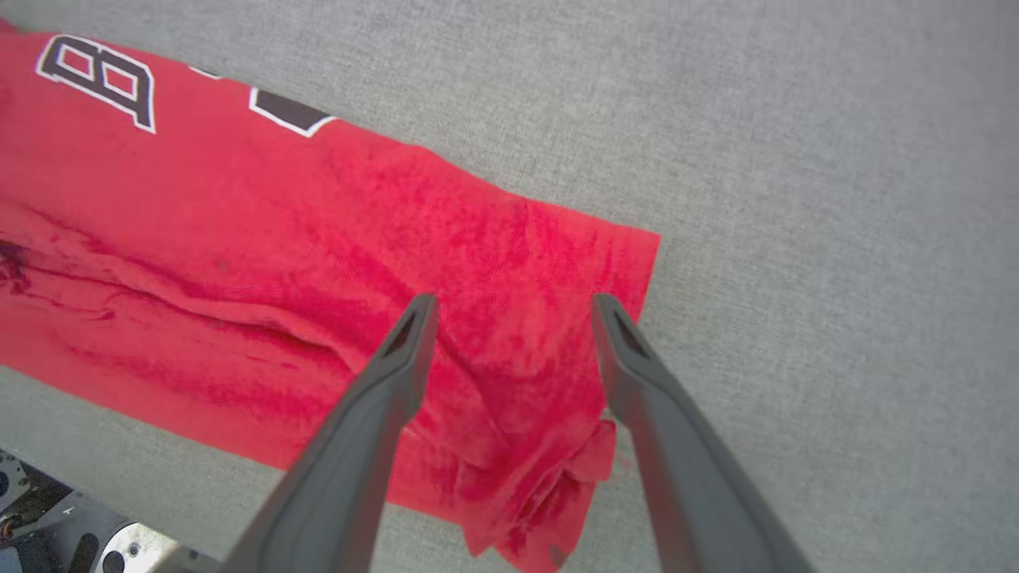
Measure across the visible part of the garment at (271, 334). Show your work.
Actual size ≈ 14.9 cm
Edges: (229, 451), (350, 123)
Apparent size = √((350 - 229)² + (451 - 123)²) = 350 px
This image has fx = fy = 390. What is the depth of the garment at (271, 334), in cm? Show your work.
Depth = focal length × actual size / apparent size = 390 × 14.9 / 350 = 16.6 cm
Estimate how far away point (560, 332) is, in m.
0.157
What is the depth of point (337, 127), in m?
0.164
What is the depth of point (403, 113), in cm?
17.4
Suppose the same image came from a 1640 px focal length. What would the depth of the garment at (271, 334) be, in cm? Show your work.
Depth = focal length × actual size / apparent size = 1640 × 14.9 / 350 = 69.8 cm
